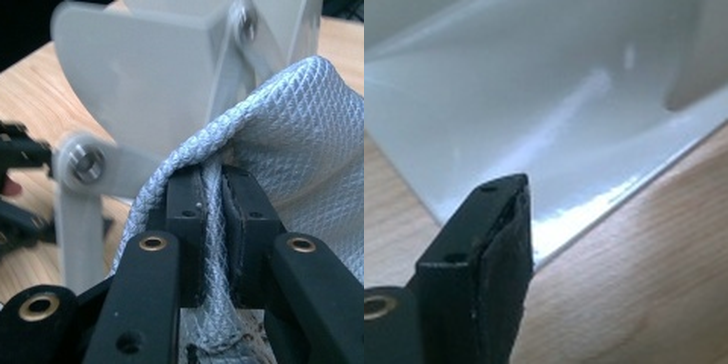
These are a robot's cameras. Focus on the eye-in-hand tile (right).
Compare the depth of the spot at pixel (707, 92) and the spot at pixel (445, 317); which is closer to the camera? the spot at pixel (445, 317)
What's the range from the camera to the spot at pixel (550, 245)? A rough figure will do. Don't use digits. one hundred twenty-seven millimetres
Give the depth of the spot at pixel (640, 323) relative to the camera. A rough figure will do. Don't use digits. one hundred seventeen millimetres
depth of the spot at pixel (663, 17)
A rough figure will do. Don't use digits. one hundred sixty-one millimetres
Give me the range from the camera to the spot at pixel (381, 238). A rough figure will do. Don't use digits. one hundred twenty-nine millimetres
